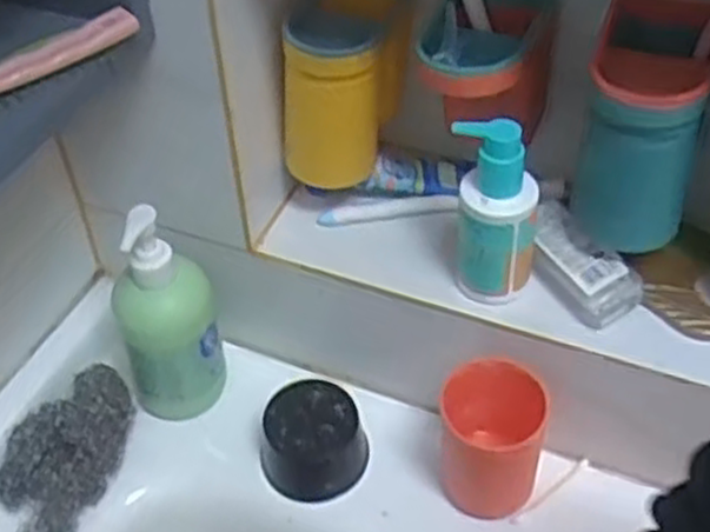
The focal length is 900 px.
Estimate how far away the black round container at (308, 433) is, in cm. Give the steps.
Edges: (314, 378), (314, 502)
Real size: about 8.9 cm
Size in the image = 502 - 378 = 124 px
Distance from the camera = focal length * real size / size in the image = 900 * 8.9 / 124 = 64.6 cm
